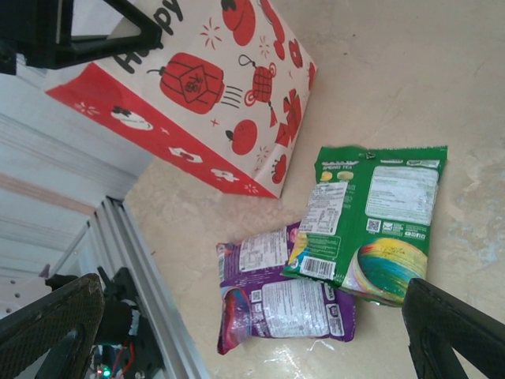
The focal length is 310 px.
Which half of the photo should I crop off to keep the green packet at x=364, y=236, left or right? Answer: Left.
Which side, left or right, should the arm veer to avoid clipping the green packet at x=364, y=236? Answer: Left.
